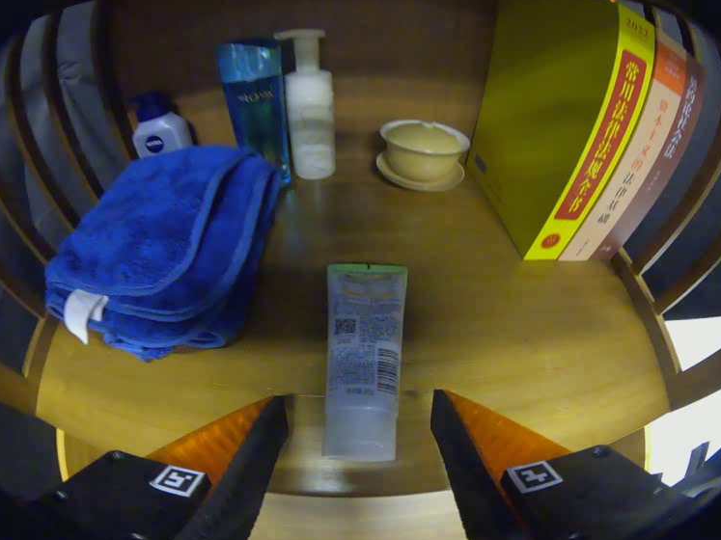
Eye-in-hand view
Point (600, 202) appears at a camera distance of 0.202 m.
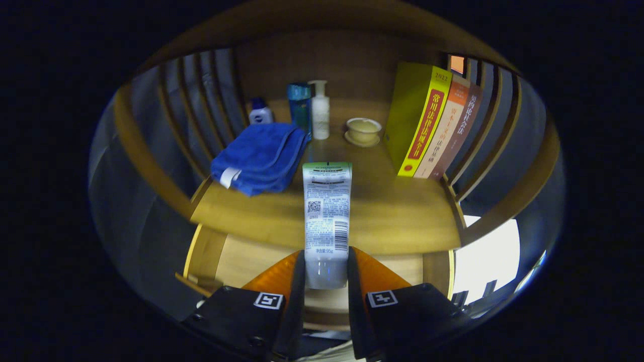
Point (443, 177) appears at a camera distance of 0.347 m.
